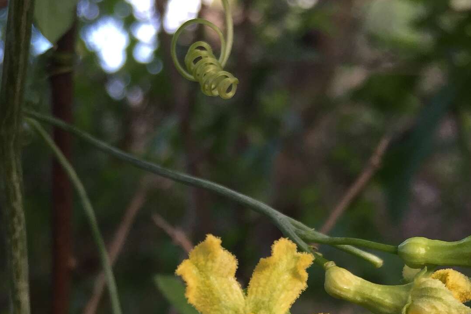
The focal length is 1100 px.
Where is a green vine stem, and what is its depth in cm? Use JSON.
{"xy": [227, 193], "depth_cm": 10.0}
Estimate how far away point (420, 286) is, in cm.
10.1
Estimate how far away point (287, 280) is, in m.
0.109
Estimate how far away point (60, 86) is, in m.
0.131
